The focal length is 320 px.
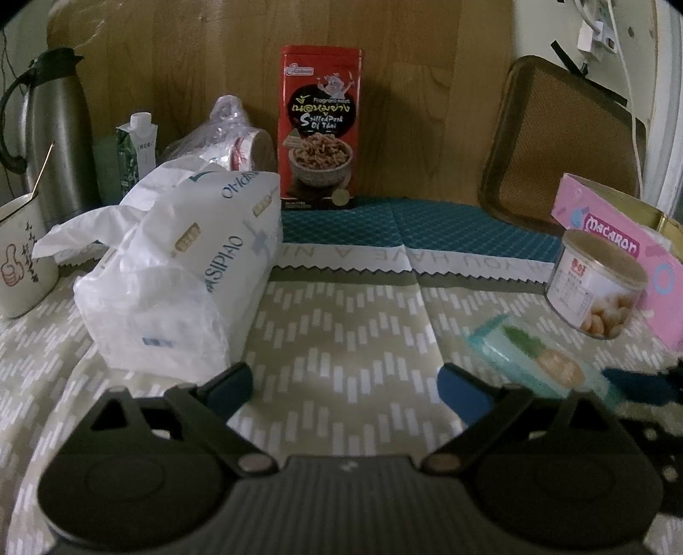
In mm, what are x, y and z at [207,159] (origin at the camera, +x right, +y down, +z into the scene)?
(-166, -156, 323)

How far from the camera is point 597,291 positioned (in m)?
0.171

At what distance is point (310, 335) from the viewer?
0.175 meters

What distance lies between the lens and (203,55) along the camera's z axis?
0.308m

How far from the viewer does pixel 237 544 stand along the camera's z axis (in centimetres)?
3.7

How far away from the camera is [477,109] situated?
14.83 inches

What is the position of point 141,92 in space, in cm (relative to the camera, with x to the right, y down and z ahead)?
(-30.4, -29.2, 31.8)

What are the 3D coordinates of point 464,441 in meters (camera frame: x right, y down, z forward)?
(0.026, 0.034, 0.064)

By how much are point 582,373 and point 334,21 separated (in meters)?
0.452

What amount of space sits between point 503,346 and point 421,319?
53 millimetres

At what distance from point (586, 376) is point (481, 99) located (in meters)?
0.402

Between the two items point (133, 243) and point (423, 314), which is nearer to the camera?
point (133, 243)

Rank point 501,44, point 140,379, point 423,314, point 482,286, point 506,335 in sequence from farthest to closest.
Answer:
point 501,44 > point 482,286 > point 423,314 > point 506,335 > point 140,379

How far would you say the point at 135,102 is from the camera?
1.069ft

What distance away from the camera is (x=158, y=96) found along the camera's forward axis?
1.082 feet

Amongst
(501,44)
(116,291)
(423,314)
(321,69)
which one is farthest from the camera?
(501,44)

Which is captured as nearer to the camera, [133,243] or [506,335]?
[133,243]

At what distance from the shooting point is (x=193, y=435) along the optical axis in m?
0.067

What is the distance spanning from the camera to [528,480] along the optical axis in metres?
0.049

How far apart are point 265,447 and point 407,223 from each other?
26.0 centimetres

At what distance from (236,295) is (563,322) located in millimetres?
219

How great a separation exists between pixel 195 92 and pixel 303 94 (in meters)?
0.199
